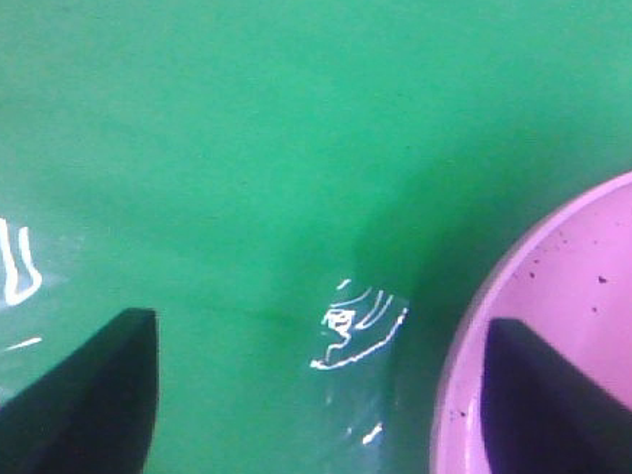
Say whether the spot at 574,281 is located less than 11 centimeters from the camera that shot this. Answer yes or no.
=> no
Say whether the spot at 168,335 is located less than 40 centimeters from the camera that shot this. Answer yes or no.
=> yes
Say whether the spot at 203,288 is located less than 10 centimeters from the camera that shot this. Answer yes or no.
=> no
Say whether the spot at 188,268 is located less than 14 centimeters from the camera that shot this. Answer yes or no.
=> no
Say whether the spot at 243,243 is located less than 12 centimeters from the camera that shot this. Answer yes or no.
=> no
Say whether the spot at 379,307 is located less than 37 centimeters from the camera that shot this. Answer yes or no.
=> yes
